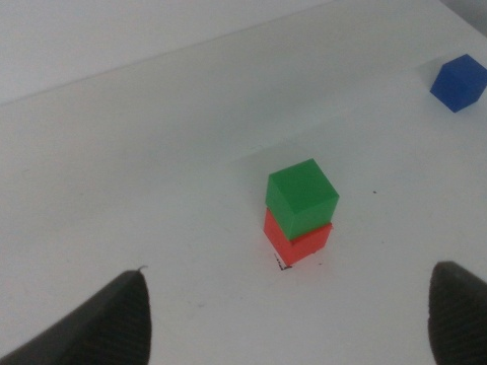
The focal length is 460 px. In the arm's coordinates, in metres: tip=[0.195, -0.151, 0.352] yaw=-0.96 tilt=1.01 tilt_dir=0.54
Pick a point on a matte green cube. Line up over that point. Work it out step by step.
Matte green cube: at (301, 198)
Where the gripper would land: below the image
Offset right in the image ≈ 0.046 m
Offset up in the image ≈ 0.188 m
Image right, in the arm's axes = (cos(yaw), sin(yaw)) = (cos(-0.96), sin(-0.96)) = (0.574, -0.819)
Image up, in the arm's axes = (-sin(yaw), cos(yaw)) = (0.819, 0.574)
Move = offset right × image right + offset up × image up = 0.046 × (0.574, -0.819) + 0.188 × (0.819, 0.574) = (0.180, 0.070) m
New position = tip + move = (0.195, -0.151) + (0.180, 0.070) = (0.375, -0.081) m
Length of the move = √(0.180² + 0.070²) = 0.193 m
Lined up before the move (within 0.02 m)? 0.193 ≥ 0.02, so no
